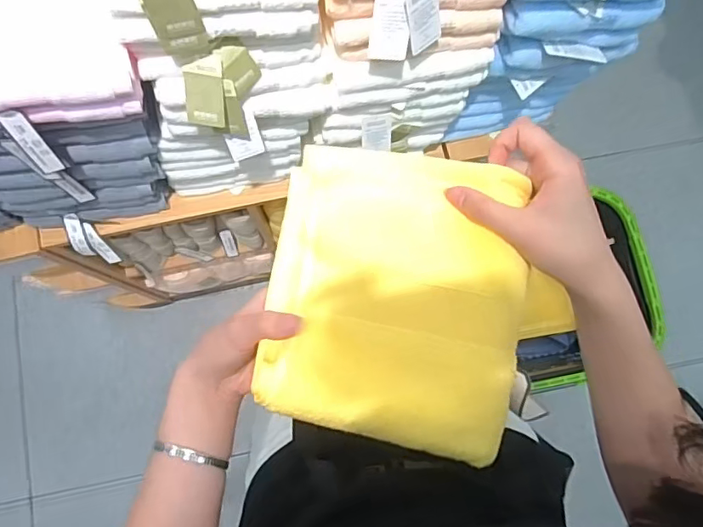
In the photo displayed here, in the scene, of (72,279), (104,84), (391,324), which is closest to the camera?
(391,324)

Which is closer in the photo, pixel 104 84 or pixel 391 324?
pixel 391 324

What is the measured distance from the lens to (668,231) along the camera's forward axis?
1719 mm

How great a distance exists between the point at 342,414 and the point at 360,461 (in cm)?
14.0

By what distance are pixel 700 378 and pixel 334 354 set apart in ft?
5.747

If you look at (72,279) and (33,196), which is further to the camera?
(72,279)

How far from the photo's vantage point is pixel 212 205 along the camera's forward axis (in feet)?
2.812

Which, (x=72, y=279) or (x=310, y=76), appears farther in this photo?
(x=72, y=279)

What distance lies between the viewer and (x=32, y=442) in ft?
4.664

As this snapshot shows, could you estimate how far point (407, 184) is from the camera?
1.213ft

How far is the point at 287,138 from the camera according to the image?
0.699m

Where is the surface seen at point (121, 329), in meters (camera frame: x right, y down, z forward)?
(-0.621, 0.178, 1.467)

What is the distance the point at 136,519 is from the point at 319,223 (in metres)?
0.244

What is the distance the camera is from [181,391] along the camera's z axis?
38.8cm

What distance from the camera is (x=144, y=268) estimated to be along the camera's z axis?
1.069 metres

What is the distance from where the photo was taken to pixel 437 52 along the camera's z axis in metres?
0.604

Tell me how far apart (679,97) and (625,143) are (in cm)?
19.1

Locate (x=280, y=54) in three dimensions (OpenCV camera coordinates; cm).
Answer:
(-7.3, -21.5, 55.9)

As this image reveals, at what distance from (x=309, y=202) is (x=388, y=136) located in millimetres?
369

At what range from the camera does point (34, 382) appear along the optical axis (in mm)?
1441

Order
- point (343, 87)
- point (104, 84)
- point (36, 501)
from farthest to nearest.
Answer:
point (36, 501), point (343, 87), point (104, 84)

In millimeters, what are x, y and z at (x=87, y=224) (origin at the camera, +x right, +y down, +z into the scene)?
(-385, -57, 792)

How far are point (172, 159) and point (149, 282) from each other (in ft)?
1.737
